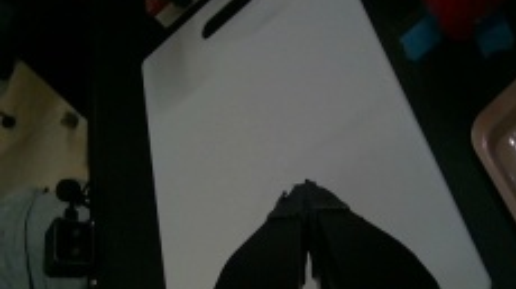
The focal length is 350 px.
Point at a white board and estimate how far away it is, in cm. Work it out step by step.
Location: (297, 86)
Endpoints: (159, 219), (407, 105)
Apparent size = √((407 − 159)² + (219 − 105)²) = 273 px
True size ≈ 27.1 cm
Distance from the camera = focal length × true size / apparent size = 350 × 27.1 / 273 = 34.7 cm
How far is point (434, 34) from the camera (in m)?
0.301
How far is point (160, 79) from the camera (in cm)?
45.1
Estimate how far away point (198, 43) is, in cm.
43.6
